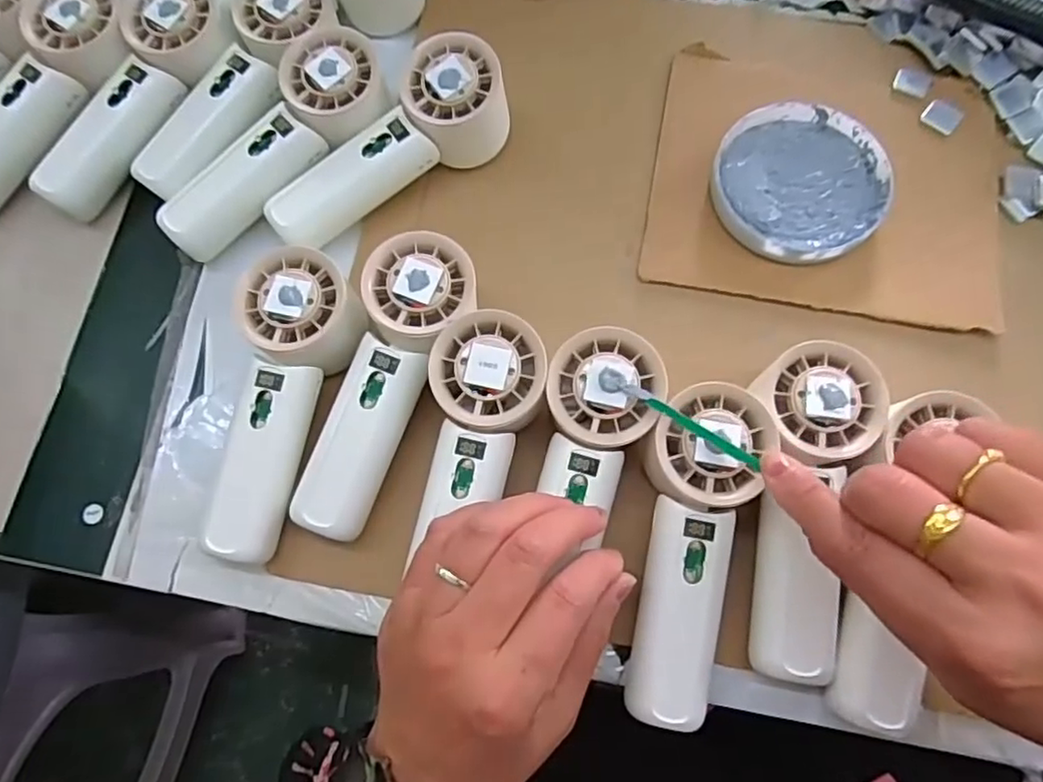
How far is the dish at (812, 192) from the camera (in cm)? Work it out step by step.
Edge pixels: (709, 183), (893, 183)
True size ≈ 11.0 cm
Size in the image = 893 - 709 = 184 px
Focal length ≈ 640 px
Distance = focal length · true size / size in the image = 640 · 11.0 / 184 = 38.3 cm
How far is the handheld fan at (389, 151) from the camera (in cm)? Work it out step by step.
Edge pixels: (484, 41), (288, 245)
True size ≈ 16.4 cm
Size in the image = √((484 - 288)² + (245 - 41)²) = 283 px
Distance = focal length · true size / size in the image = 640 · 16.4 / 283 = 37.1 cm
